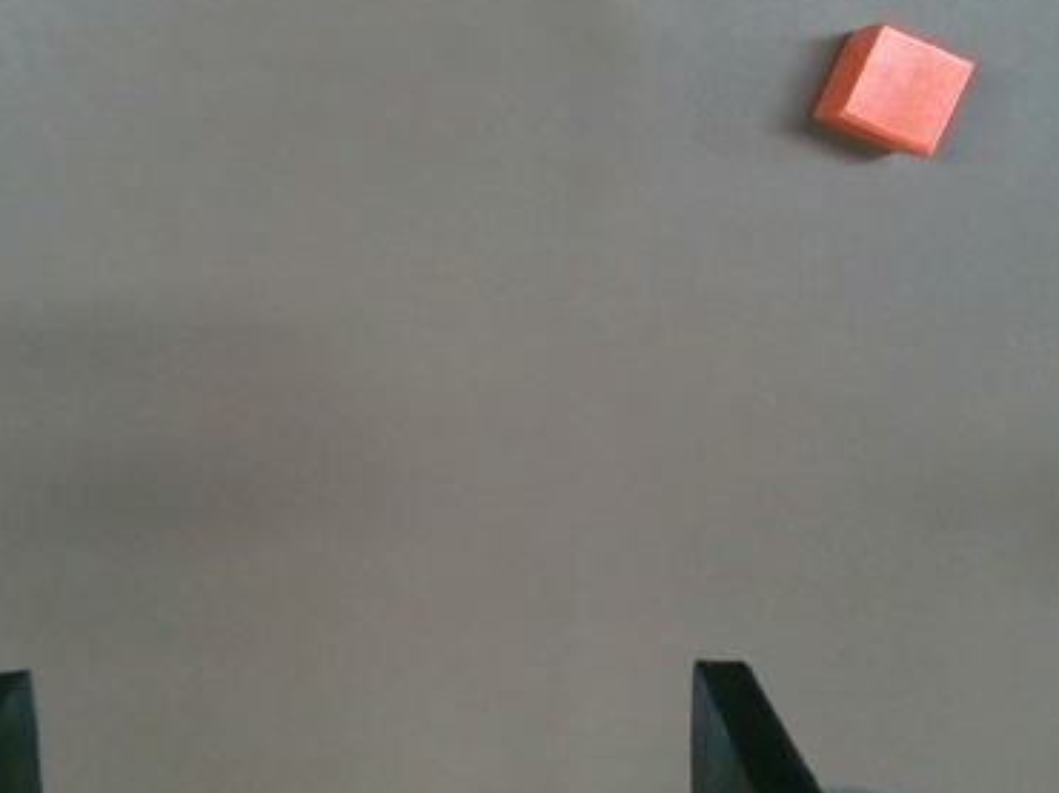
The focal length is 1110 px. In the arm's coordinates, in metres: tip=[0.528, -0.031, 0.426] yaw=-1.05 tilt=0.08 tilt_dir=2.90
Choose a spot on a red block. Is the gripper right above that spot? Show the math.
Red block: pixel (894, 90)
Where the gripper would land: (466, 267)
Offset right in the image ≈ 0.206 m
Offset up in the image ≈ 0.088 m
Image right, in the arm's axes = (cos(yaw), sin(yaw)) = (cos(-1.05), sin(-1.05)) = (0.498, -0.867)
Image up, in the arm's axes = (-sin(yaw), cos(yaw)) = (0.867, 0.498)
Move = offset right × image right + offset up × image up = 0.206 × (0.498, -0.867) + 0.088 × (0.867, 0.498) = (0.179, -0.135) m
Target = tip + move = (0.528, -0.031) + (0.179, -0.135) = (0.707, -0.166) m
Length of the move = √(0.179² + (-0.135)²) = 0.224 m
Lined up (within 0.02 m)? 0.224 ≥ 0.02, so no
